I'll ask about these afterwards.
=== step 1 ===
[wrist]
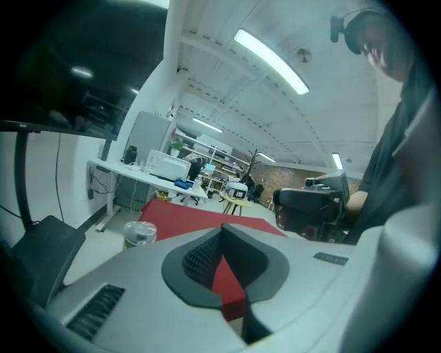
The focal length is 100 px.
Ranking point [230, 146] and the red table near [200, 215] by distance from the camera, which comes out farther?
point [230, 146]
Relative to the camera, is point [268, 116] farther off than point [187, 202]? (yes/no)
Yes.
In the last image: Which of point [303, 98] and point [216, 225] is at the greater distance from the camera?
point [303, 98]
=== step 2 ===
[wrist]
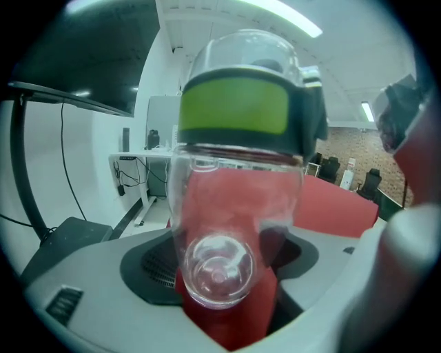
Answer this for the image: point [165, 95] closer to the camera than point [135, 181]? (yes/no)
No.
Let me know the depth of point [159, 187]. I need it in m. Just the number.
1.42
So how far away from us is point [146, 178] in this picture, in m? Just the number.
1.34
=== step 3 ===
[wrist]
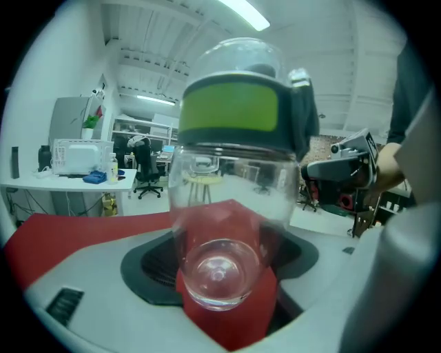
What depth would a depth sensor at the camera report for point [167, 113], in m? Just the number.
3.70
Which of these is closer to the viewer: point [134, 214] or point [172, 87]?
point [134, 214]
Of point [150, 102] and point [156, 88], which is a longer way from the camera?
point [150, 102]
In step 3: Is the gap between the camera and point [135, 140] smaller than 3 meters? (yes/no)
Yes.
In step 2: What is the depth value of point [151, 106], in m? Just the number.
1.11
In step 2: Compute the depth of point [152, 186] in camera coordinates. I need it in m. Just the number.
1.40
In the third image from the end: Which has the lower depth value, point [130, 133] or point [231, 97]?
point [130, 133]
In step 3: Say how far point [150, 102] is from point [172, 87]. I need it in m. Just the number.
1.22
